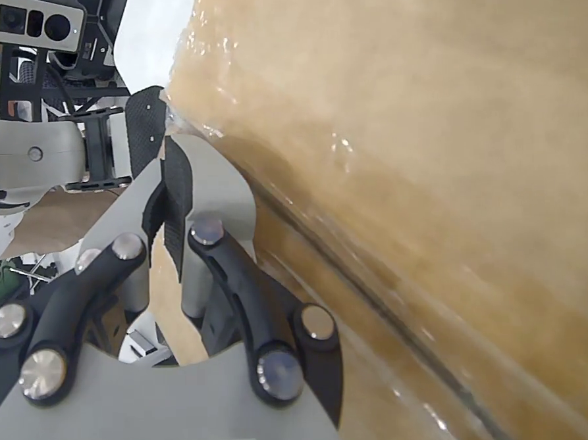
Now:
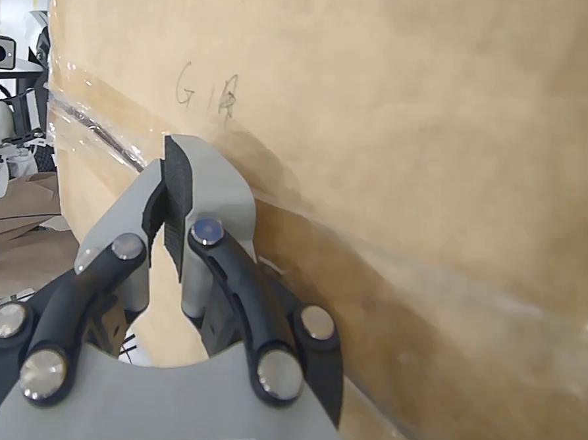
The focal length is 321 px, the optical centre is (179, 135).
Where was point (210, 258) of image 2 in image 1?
on the gripper
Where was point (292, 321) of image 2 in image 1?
on the gripper
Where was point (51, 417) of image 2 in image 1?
on the gripper
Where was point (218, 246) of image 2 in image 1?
on the gripper
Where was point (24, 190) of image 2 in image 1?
hidden
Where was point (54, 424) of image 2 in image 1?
on the gripper
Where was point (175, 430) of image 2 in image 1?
on the gripper
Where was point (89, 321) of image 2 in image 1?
on the gripper
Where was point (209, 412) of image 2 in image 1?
on the gripper
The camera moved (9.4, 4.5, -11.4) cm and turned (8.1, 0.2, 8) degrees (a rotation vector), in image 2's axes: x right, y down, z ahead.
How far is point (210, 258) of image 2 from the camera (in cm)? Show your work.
In image 1: it moves with the camera, so can't triangulate
Estimated depth ≈ 7.8 cm
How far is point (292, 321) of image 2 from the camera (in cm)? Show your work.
In image 1: it moves with the camera, so can't triangulate
Estimated depth ≈ 7.0 cm
